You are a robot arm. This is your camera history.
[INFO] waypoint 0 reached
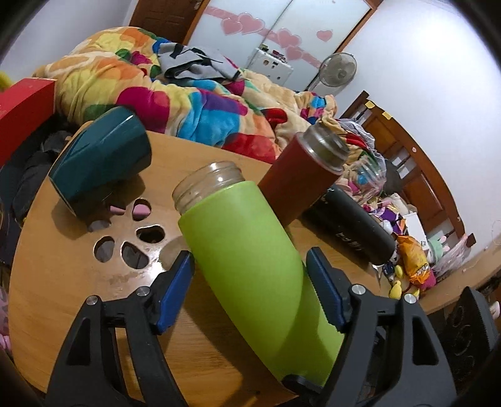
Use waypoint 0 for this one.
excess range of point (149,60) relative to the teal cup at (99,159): 47.1 cm
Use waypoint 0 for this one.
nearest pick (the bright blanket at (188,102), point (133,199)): Point (133,199)
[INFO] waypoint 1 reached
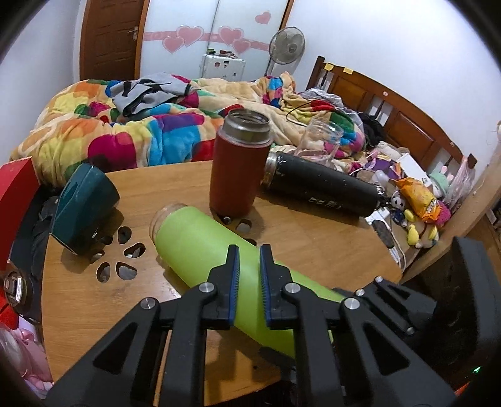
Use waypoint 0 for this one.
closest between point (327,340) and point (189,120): Point (327,340)
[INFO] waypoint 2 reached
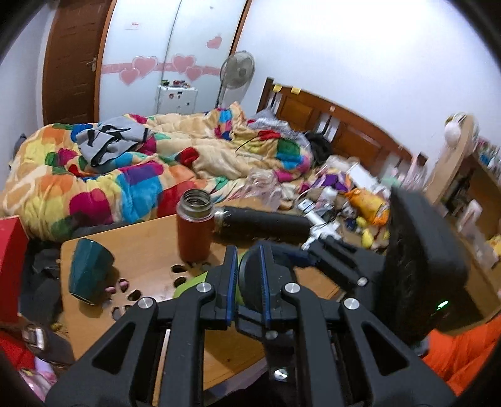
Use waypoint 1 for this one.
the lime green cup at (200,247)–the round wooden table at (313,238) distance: 17.6 cm
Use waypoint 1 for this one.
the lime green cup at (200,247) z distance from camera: 13.8 cm
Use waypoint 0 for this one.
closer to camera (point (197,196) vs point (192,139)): Point (197,196)
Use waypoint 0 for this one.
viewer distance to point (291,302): 9.8 cm
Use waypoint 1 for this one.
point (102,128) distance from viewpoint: 36.3 cm
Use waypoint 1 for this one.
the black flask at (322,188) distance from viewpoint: 27.6 cm
